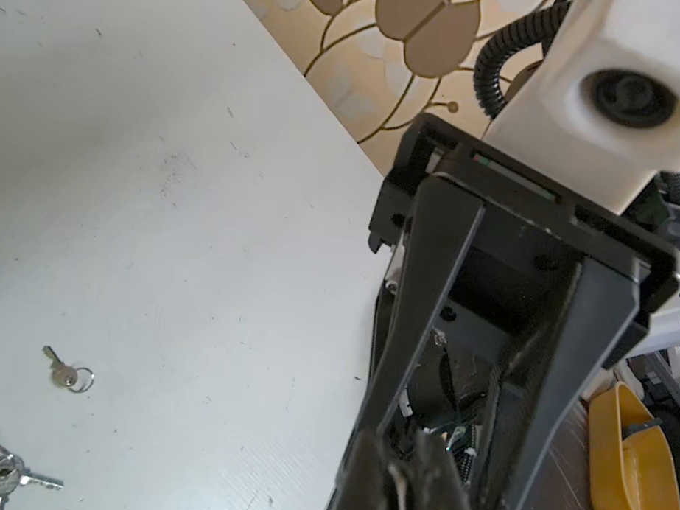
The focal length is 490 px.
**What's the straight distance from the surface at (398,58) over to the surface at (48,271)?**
I get 0.510 meters.

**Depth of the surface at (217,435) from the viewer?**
Approximately 0.422 meters.

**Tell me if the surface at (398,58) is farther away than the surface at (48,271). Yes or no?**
Yes.

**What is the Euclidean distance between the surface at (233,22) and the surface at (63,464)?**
Around 0.496 meters, point to point.

